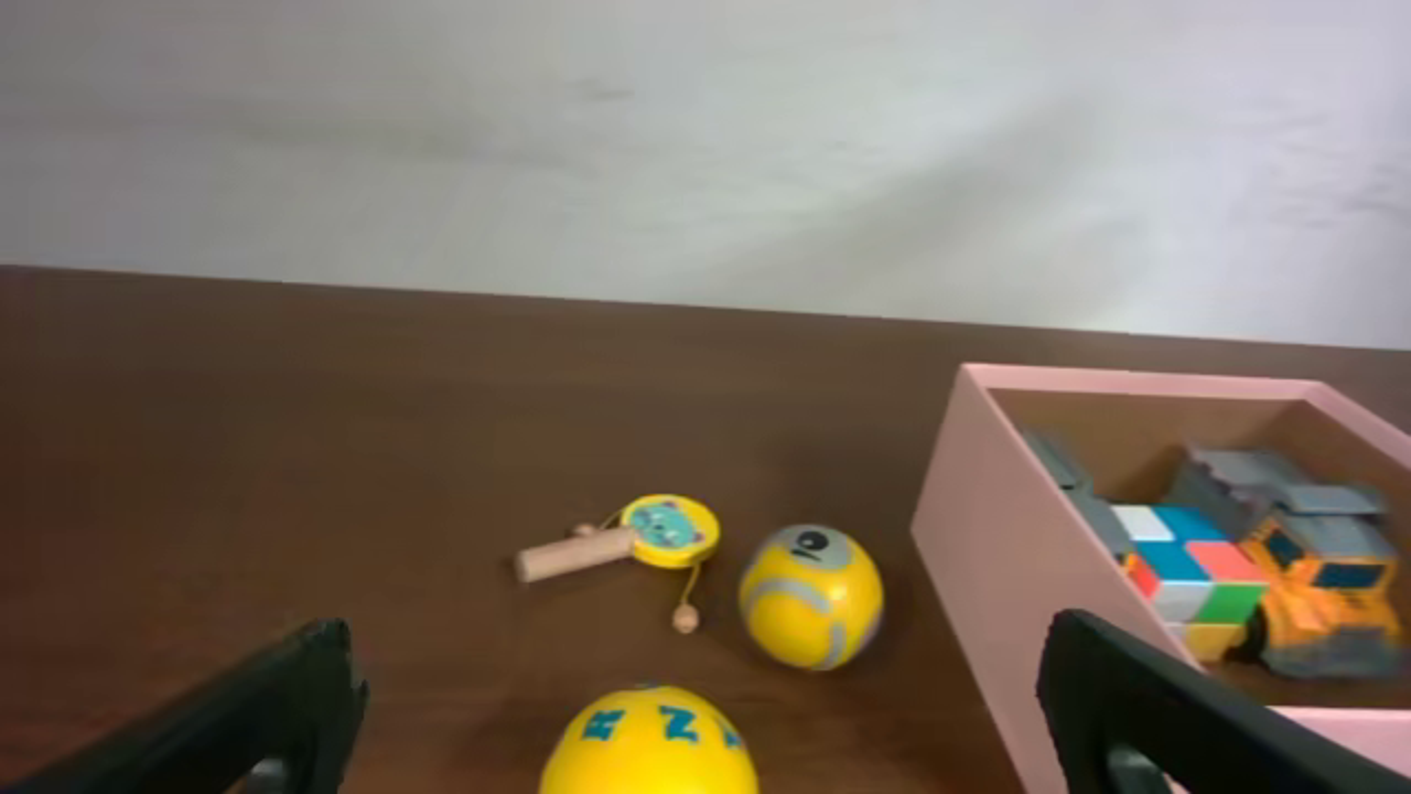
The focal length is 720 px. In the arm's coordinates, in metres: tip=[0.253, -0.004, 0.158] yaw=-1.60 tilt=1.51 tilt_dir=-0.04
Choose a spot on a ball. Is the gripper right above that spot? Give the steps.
Ball: at (810, 585)
Where the gripper would land: below the image
Error right in the image ≈ 0.051 m
Error up in the image ≈ 0.138 m
Image right, in the arm's axes = (cos(yaw), sin(yaw)) = (cos(-1.60), sin(-1.60)) = (-0.029, -1.000)
Image up, in the arm's axes = (-sin(yaw), cos(yaw)) = (1.000, -0.029)
Move = error right · image right + error up · image up = 0.051 · (-0.029, -1.000) + 0.138 · (1.000, -0.029) = (0.137, -0.055) m
Target = tip + move = (0.253, -0.004) + (0.137, -0.055) = (0.390, -0.059) m
Distance to move = √(0.137² + (-0.055)²) = 0.148 m
Lined up (within 0.02 m)? 0.148 ≥ 0.02, so no
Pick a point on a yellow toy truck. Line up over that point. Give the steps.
Yellow toy truck: at (1306, 526)
Where the gripper would land: below the image
Error right in the image ≈ 0.259 m
Error up in the image ≈ 0.165 m
Image right, in the arm's axes = (cos(yaw), sin(yaw)) = (cos(-1.60), sin(-1.60)) = (-0.029, -1.000)
Image up, in the arm's axes = (-sin(yaw), cos(yaw)) = (1.000, -0.029)
Move = error right · image right + error up · image up = 0.259 · (-0.029, -1.000) + 0.165 · (1.000, -0.029) = (0.157, -0.264) m
Target = tip + move = (0.253, -0.004) + (0.157, -0.264) = (0.410, -0.268) m
Distance to move = √(0.157² + (-0.264)²) = 0.307 m
Already lined up (within 0.02 m)? 0.307 ≥ 0.02, so no
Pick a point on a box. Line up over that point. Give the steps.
Box: at (1017, 561)
Where the gripper would land: below the image
Error right in the image ≈ 0.131 m
Error up in the image ≈ 0.144 m
Image right, in the arm's axes = (cos(yaw), sin(yaw)) = (cos(-1.60), sin(-1.60)) = (-0.029, -1.000)
Image up, in the arm's axes = (-sin(yaw), cos(yaw)) = (1.000, -0.029)
Move = error right · image right + error up · image up = 0.131 · (-0.029, -1.000) + 0.144 · (1.000, -0.029) = (0.140, -0.135) m
Target = tip + move = (0.253, -0.004) + (0.140, -0.135) = (0.393, -0.139) m
Distance to move = √(0.140² + (-0.135)²) = 0.194 m
Already lined up (within 0.02 m)? 0.194 ≥ 0.02, so no
